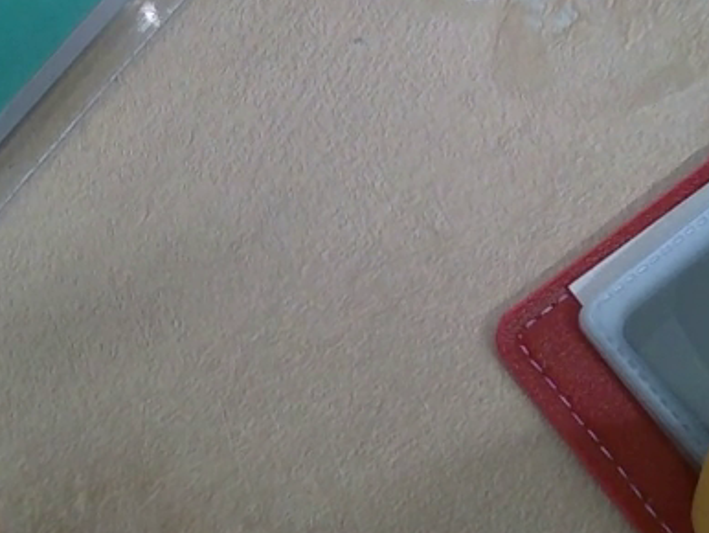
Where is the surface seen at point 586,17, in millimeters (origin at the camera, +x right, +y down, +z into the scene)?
(38, -41, 116)

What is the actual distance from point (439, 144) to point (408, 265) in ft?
0.067

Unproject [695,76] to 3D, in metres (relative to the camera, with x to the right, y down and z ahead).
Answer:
(0.054, -0.030, 0.112)

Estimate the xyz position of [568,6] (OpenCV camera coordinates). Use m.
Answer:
(0.035, -0.043, 0.117)

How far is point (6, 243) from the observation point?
119mm

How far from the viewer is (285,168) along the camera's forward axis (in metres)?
0.116

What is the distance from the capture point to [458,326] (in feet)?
0.357

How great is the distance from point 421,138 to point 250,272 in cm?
3.5

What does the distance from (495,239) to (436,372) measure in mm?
22

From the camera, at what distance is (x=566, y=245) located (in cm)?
10.9

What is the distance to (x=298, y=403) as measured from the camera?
109mm

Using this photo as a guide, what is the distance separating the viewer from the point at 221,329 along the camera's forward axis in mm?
112

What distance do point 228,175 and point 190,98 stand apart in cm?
1.6

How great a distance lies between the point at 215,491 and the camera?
108mm

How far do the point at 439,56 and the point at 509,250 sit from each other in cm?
3.4

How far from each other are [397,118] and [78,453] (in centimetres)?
7.3

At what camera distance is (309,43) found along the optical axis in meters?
0.120

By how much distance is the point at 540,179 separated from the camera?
112mm
